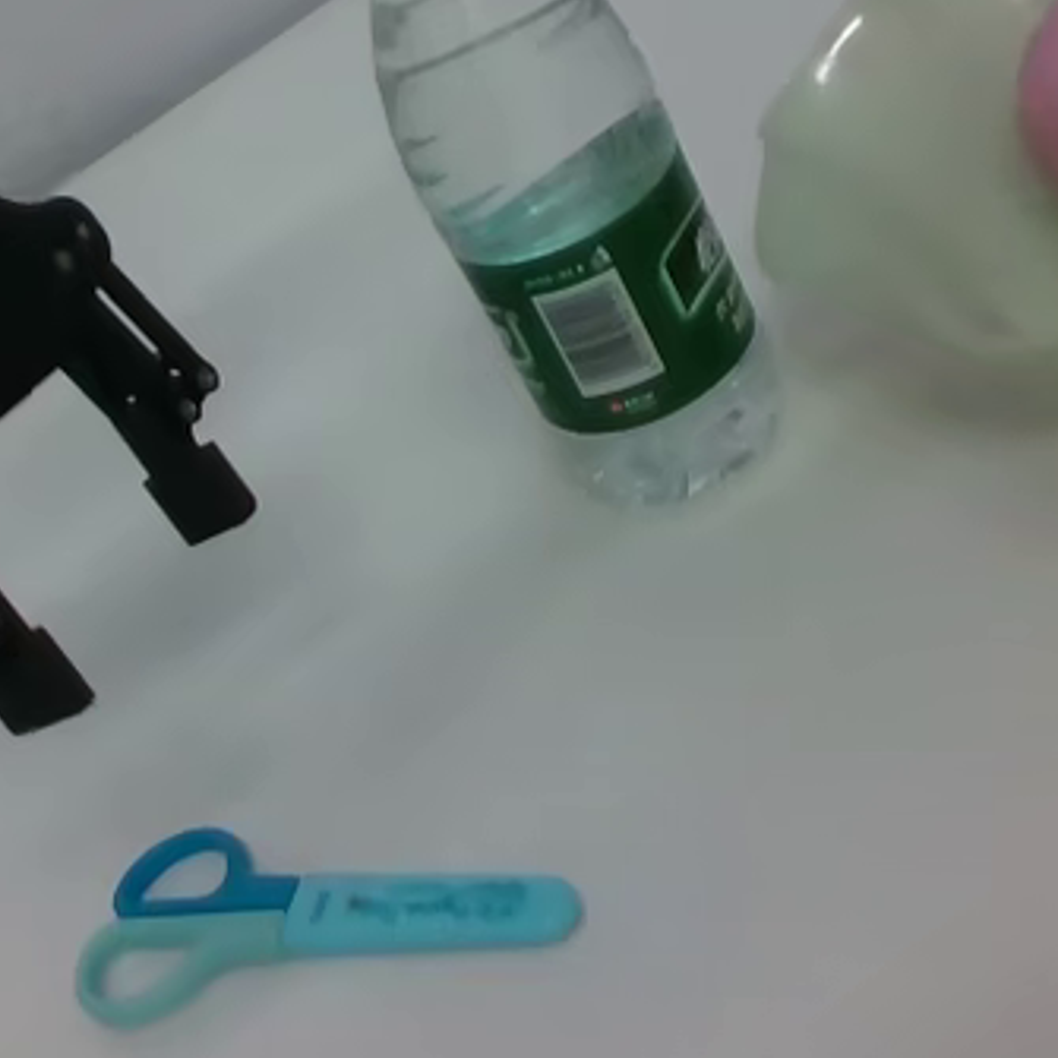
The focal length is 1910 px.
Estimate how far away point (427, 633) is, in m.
0.48
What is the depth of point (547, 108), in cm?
41.8
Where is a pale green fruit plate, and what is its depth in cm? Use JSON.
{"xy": [907, 213], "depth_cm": 48.7}
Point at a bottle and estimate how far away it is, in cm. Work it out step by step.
Pixel: (529, 124)
Edge pixels: (423, 204), (652, 90)
Span in the image = sqrt((652 - 423)**2 + (204 - 90)**2) = 256 px
Actual span ~ 5.7 cm
Distance from the camera = focal length * actual span / span in the image = 1910 * 5.7 / 256 = 42.5 cm
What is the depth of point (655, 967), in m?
0.37
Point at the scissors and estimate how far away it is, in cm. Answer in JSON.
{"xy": [263, 920], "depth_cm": 41.7}
